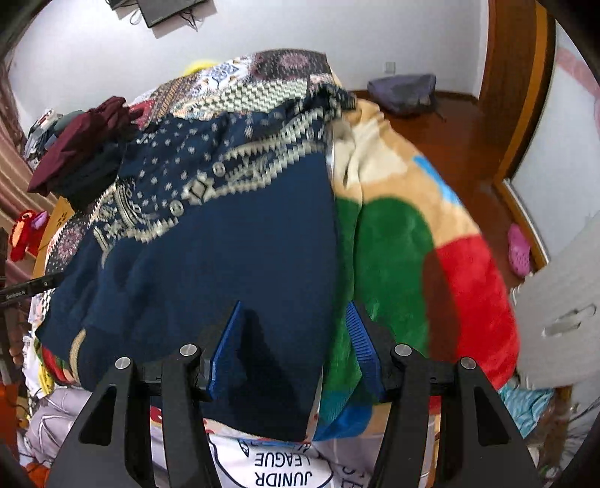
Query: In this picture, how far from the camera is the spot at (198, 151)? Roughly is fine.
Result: approx. 30 cm
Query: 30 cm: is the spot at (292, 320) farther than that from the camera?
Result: no
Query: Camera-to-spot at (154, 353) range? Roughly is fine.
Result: approx. 12 cm
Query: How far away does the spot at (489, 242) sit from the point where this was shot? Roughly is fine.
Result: approx. 69 cm
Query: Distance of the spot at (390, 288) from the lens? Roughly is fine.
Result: approx. 14 cm
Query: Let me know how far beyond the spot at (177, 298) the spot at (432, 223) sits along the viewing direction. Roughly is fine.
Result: approx. 4 cm
